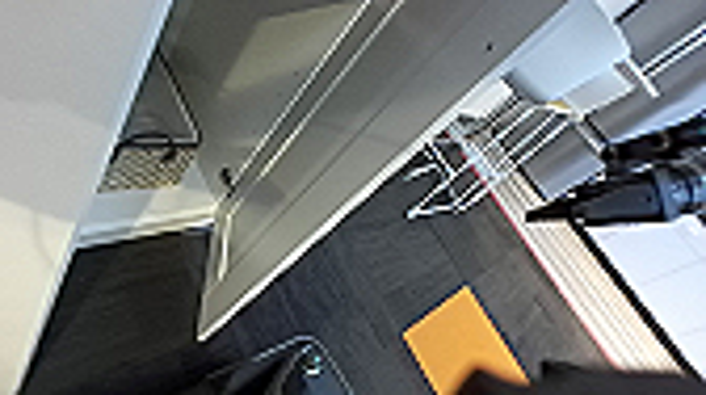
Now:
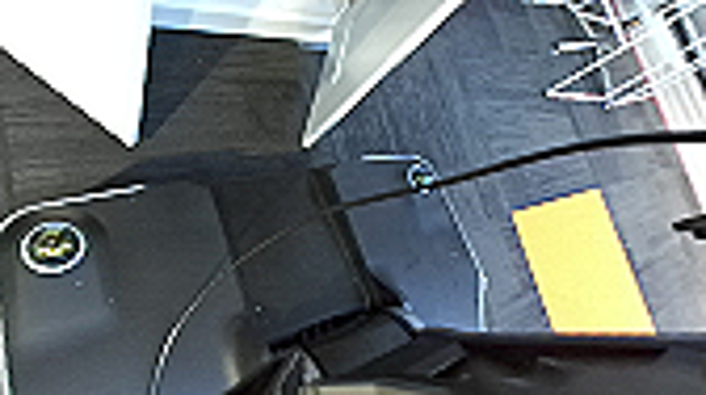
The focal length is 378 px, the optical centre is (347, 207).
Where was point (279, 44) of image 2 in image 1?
[162, 239]
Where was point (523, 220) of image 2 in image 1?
[413, 337]
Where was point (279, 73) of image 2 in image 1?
[166, 267]
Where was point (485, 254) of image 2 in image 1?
[386, 382]
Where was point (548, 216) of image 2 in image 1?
[432, 325]
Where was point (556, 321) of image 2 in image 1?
out of view
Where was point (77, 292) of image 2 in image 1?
out of view
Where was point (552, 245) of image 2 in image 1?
[442, 352]
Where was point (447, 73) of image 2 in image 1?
hidden
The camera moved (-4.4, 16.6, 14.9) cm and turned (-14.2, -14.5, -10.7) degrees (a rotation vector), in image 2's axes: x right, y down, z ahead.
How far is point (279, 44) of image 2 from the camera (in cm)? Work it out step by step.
Match in image 1: (162, 239)
Lens distortion: small
With the camera's turn undone = (162, 239) rotated by (14.2, 14.5, 10.7) degrees = (273, 122)
Parallax in y = 122 - 44 = 78 px
Pixels from centre = 122 - 207 = -85 px
Depth = (focal length * move down - pixels from centre * move ahead) / parallax = (378 * 16.6 - (-85) * 14.9) / 78 = (6274.8 - (-1266.5)) / 78 = 7541.3 / 78 = 96.7 cm
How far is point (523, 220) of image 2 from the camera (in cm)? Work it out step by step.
Match in image 1: (413, 337)
Lens distortion: small
With the camera's turn undone = (413, 337) rotated by (14.2, 14.5, 10.7) degrees = (493, 263)
Parallax in y = 263 - 220 = 43 px
Pixels from centre = 263 - 207 = 56 px
Depth = (focal length * move down - pixels from centre * move ahead) / parallax = (378 * 16.6 - 56 * 14.9) / 43 = (6274.8 - 834.4) / 43 = 5440.4 / 43 = 126.5 cm
